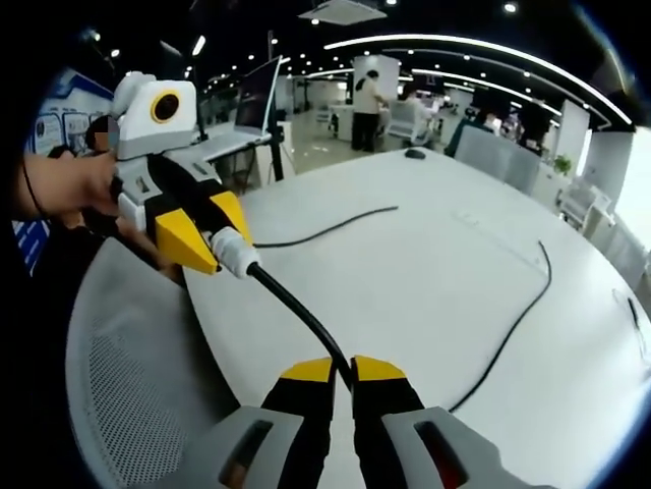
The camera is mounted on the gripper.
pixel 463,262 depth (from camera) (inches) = 14.2
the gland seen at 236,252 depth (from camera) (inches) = 4.3
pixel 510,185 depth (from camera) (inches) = 29.5
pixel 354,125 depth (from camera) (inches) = 132.0
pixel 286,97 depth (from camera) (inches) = 166.7
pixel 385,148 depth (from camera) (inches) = 131.3
